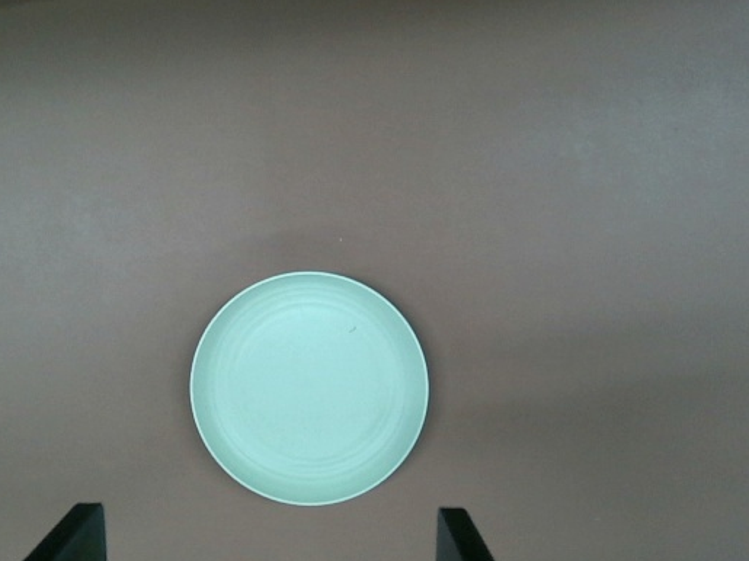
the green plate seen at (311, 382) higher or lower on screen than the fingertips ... higher
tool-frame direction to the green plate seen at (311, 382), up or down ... down
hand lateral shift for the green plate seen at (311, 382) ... right by 0.013 metres
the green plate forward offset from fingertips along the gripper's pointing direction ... 0.390 metres
